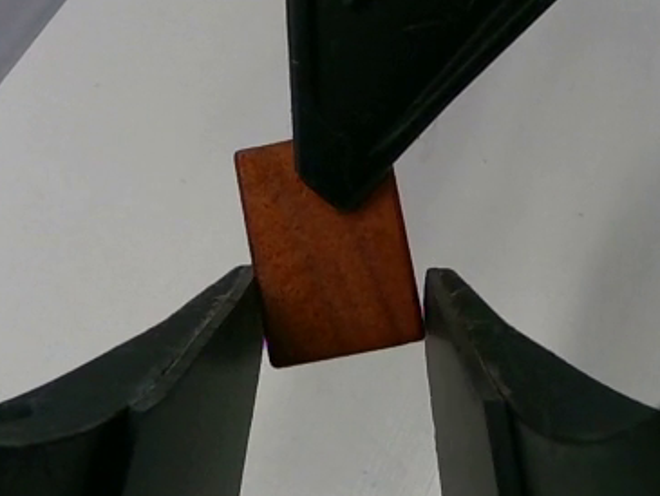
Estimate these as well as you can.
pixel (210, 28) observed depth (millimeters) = 559
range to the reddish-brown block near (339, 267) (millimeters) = 136
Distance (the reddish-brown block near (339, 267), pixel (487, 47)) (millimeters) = 49
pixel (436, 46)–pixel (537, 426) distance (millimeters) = 71
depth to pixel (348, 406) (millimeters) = 413
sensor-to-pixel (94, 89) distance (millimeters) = 568
